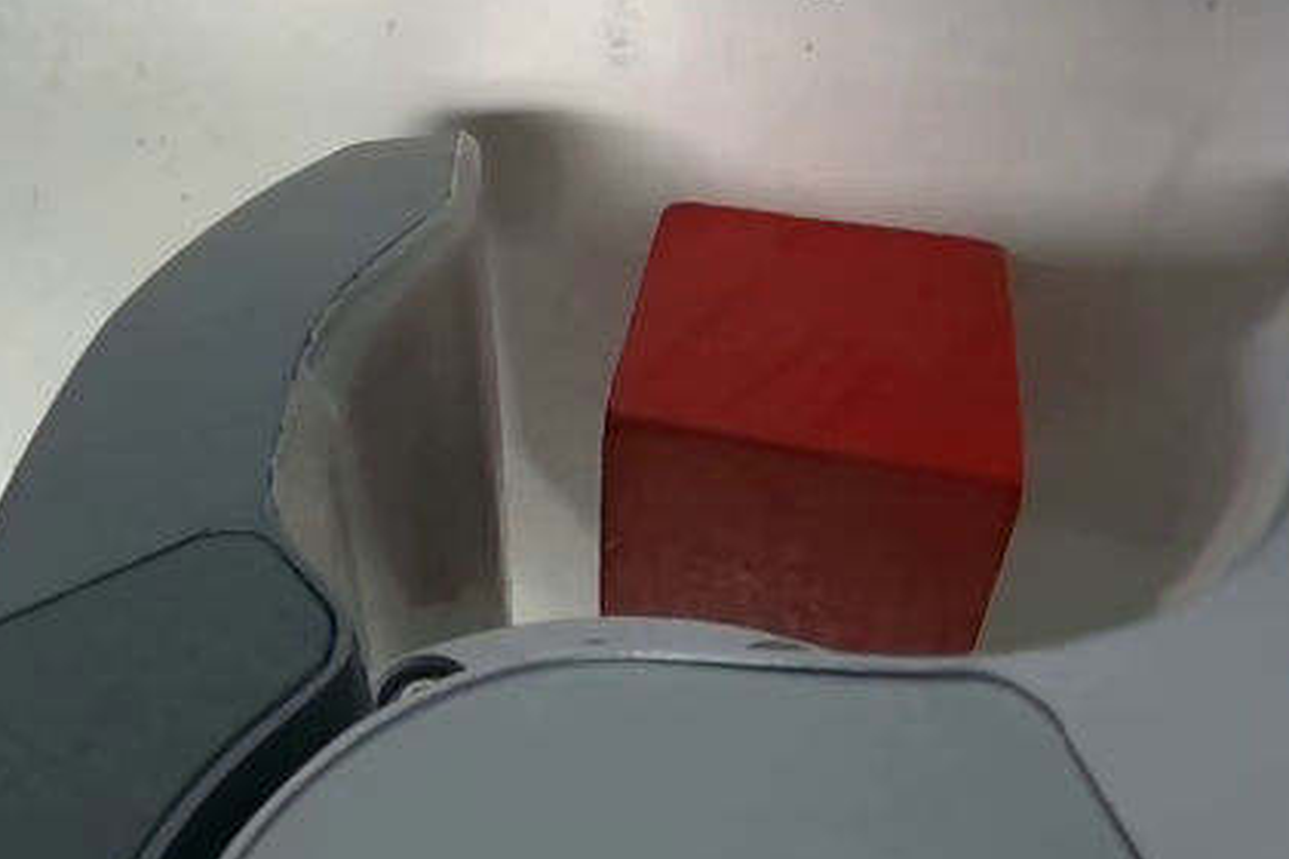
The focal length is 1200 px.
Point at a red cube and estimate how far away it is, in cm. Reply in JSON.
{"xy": [814, 418], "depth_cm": 11.8}
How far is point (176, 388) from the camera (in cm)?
8.9
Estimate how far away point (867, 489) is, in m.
0.116
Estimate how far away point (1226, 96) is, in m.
0.123
